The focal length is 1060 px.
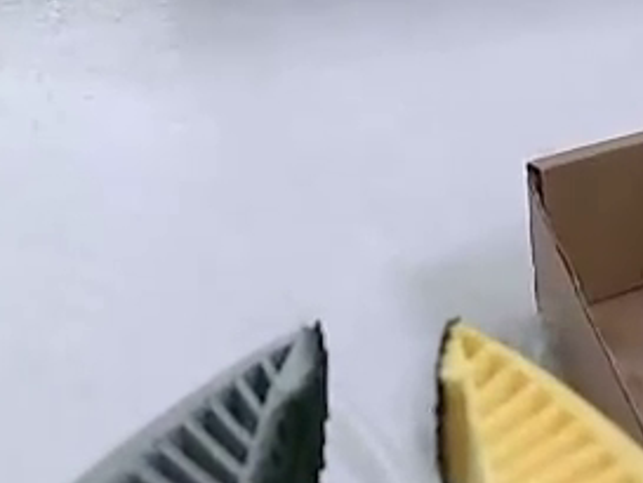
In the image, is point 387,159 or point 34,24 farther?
point 34,24

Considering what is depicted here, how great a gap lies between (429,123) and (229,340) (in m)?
0.100

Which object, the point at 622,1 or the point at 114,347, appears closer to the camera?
the point at 114,347

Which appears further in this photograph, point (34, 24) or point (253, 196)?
point (34, 24)

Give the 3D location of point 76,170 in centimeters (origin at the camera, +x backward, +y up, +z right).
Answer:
(-35.3, 2.3, -8.0)

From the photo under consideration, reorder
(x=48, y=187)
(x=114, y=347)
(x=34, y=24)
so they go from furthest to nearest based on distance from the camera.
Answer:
(x=34, y=24) → (x=48, y=187) → (x=114, y=347)

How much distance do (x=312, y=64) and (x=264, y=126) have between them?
3.6 cm

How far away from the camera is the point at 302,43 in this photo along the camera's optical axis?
386 millimetres

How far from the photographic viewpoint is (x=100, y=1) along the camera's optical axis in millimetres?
432

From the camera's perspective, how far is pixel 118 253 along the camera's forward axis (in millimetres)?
321

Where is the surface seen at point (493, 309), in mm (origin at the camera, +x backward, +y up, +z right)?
(-281, -18, 46)

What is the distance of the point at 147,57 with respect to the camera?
396 millimetres

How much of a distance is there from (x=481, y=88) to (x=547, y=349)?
0.364 ft

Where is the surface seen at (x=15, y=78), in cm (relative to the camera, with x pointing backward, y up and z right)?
(-39.9, 6.0, -11.3)

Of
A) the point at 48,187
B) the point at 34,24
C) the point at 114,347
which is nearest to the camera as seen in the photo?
the point at 114,347

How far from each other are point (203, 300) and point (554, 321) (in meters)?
0.099

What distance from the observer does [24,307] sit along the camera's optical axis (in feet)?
1.024

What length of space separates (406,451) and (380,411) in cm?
1.3

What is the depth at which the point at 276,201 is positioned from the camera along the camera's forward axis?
1.067 ft

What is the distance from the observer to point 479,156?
0.324m

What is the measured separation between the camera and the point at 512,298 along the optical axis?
283mm

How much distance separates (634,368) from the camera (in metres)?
0.258

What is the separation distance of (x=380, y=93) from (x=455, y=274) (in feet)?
0.292
